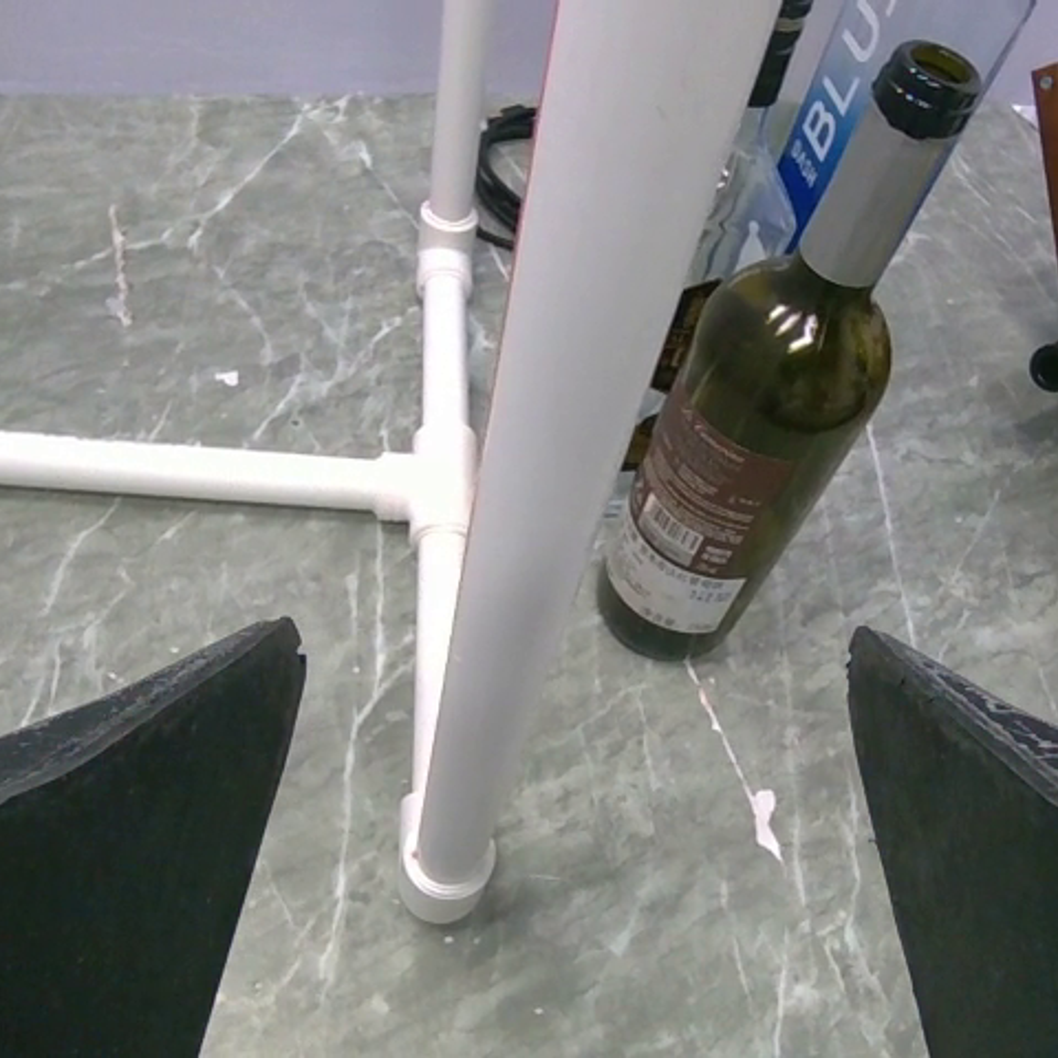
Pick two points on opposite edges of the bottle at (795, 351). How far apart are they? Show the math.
Actual size ~ 7.0 cm
Endpoints: (704, 314), (885, 389)
Size in the image = sqrt((885 - 704)**2 + (389 - 314)**2) = 196 px
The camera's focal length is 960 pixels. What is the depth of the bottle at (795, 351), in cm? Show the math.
Distance from the camera = focal length * actual size / size in the image = 960 * 7.0 / 196 = 34.3 cm
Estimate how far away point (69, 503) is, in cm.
44.7
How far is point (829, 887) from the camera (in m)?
0.42
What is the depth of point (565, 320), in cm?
13.6
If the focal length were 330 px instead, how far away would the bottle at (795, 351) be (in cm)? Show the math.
Distance from the camera = focal length * actual size / size in the image = 330 * 7.0 / 196 = 11.8 cm
